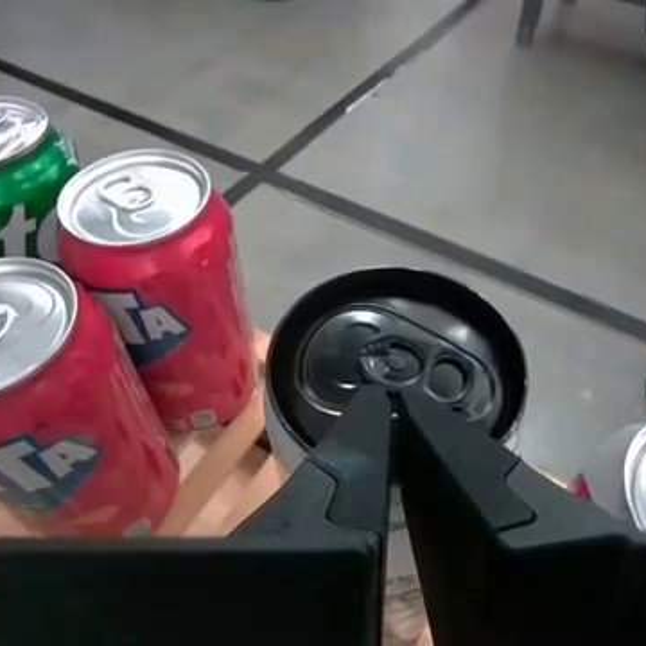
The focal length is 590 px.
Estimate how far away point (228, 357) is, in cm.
25.3
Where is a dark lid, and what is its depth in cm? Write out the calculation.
Position in the image: (393, 329)
Edge pixels: (268, 361), (521, 349)
Span in the image = √((521 - 268)² + (361 - 349)²) = 253 px
Actual span ≈ 5.6 cm
Depth = focal length × actual span / span in the image = 590 × 5.6 / 253 = 13.1 cm
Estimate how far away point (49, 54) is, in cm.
266.0
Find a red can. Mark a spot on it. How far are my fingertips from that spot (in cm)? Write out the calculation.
Where the fingertips would meet: pixel (402, 417), depth ≈ 10.9 cm
Red can: pixel (142, 212), depth ≈ 20.5 cm
Forward = object depth - fingertip depth = 20.5 - 10.9 = 9.6 cm
Right of the fingertips ≈ -8.2 cm
Down from the fingertips ≈ -5.6 cm
Straight-line distance = √(forward² + right² + down²) = √(9.6² + (-8.2)² + (-5.6)²) = 13.8 cm
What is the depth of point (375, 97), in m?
2.379
